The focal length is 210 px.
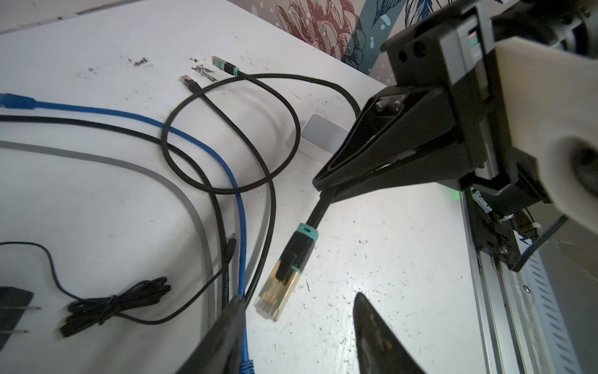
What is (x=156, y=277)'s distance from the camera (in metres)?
0.186

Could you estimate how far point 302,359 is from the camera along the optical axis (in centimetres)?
18.3

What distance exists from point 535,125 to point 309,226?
114 millimetres

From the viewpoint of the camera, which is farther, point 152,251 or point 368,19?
point 368,19

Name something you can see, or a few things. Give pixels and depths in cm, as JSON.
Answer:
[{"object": "pale flat box", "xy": [323, 135], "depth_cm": 31.9}, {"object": "plug", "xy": [277, 291], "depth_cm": 9.6}]

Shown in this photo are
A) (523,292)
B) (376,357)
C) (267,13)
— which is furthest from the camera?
(267,13)

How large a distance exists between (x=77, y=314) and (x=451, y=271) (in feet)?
1.263

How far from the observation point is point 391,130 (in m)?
0.110

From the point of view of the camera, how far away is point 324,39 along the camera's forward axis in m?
0.582

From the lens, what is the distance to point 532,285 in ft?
0.979

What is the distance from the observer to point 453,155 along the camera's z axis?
112mm

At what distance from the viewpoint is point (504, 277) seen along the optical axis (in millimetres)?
294

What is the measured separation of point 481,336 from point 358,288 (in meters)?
0.154

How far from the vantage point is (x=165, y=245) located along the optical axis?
20.1 cm

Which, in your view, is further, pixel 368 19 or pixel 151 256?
pixel 368 19

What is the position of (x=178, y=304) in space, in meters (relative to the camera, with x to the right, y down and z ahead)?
(-0.102, 0.098, 0.180)

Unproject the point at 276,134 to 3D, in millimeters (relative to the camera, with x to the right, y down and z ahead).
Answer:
(-33, -70, 326)

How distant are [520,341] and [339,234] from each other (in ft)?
0.792
